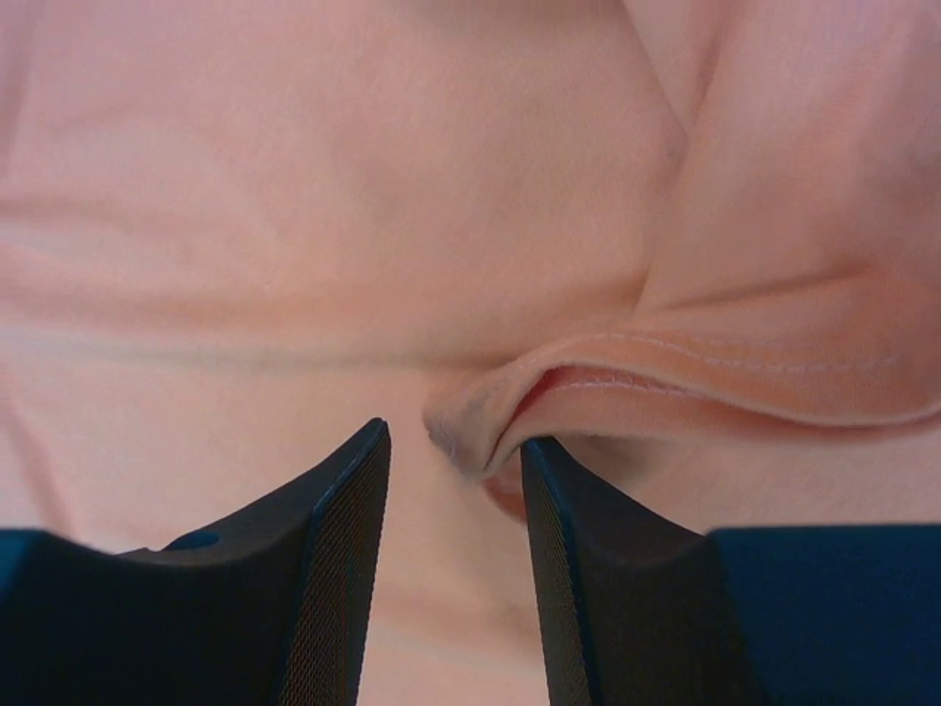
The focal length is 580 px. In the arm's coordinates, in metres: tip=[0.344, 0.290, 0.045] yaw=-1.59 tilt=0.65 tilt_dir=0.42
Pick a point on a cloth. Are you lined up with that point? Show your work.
Cloth: at (635, 228)
Spot straight below the gripper: (470, 412)
Gap right in the picture: about 0.041 m
Gap up in the picture: about 0.051 m
Picture right, in the arm's axes = (cos(yaw), sin(yaw)) = (cos(-1.59), sin(-1.59)) = (-0.019, -1.000)
Picture up, in the arm's axes = (-sin(yaw), cos(yaw)) = (1.000, -0.019)
Move = gap right * picture right + gap up * picture up = 0.041 * (-0.019, -1.000) + 0.051 * (1.000, -0.019) = (0.050, -0.042) m
Target = tip + move = (0.344, 0.290) + (0.050, -0.042) = (0.394, 0.248) m
Distance to move = sqrt(0.050^2 + (-0.042)^2) = 0.065 m
Lined up (within 0.02 m)? 0.065 >= 0.02, so no
